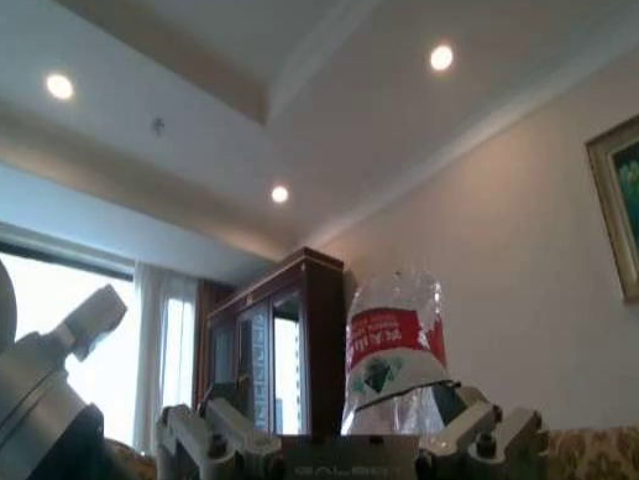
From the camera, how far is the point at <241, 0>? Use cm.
217.4cm

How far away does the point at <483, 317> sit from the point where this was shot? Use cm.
232.5cm

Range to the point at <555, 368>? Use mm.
1994mm

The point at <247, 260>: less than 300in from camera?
yes

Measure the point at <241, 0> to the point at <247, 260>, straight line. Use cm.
187.9cm

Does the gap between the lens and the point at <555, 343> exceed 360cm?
no

